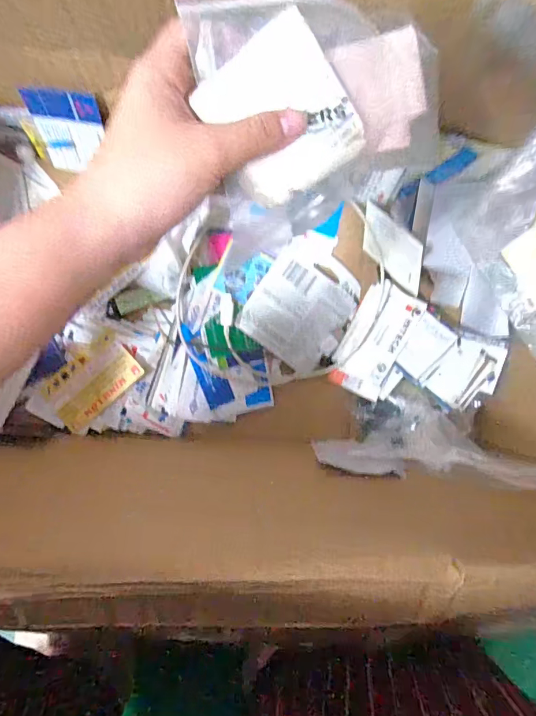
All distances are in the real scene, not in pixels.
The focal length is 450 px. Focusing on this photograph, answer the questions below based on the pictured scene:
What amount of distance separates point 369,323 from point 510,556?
0.730 feet

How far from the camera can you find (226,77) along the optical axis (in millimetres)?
208

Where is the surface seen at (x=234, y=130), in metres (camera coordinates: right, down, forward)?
(-0.014, -0.098, 0.196)

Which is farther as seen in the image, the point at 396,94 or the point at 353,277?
the point at 353,277

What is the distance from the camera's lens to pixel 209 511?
427 mm

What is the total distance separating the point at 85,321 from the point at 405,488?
0.32 metres

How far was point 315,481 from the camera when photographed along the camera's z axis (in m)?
0.42

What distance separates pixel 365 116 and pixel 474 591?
9.79 inches

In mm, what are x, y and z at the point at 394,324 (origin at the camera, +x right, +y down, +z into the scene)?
(121, -32, 433)

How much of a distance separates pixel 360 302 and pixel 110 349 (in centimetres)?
24.3

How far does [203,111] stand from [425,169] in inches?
9.83

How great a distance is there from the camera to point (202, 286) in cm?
41.6

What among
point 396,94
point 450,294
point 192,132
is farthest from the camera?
point 450,294

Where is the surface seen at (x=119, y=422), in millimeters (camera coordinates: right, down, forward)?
(-137, 59, 419)

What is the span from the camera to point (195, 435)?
1.451 feet

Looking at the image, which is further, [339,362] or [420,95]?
[339,362]

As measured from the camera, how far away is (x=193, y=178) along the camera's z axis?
0.19 m

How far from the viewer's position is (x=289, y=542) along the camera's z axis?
0.41 metres

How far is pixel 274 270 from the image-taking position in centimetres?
43.4

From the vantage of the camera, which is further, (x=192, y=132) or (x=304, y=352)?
(x=304, y=352)

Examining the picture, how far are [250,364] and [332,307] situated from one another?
98 mm

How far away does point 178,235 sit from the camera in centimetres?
39.5

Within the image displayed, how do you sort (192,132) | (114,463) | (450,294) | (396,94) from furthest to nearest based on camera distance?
(450,294)
(114,463)
(396,94)
(192,132)
